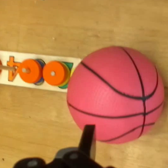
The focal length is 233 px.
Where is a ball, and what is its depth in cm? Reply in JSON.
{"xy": [115, 94], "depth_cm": 25.2}
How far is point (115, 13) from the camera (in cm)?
34.6
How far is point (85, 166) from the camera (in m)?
0.107
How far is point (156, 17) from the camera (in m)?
0.333
